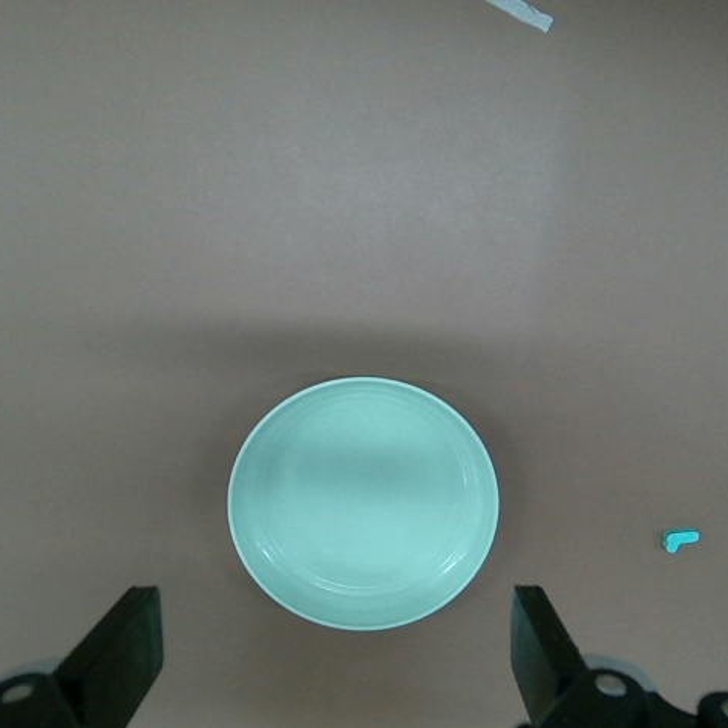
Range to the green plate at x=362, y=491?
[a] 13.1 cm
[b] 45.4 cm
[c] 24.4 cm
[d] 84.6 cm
b
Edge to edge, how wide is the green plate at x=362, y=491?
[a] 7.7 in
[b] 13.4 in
a
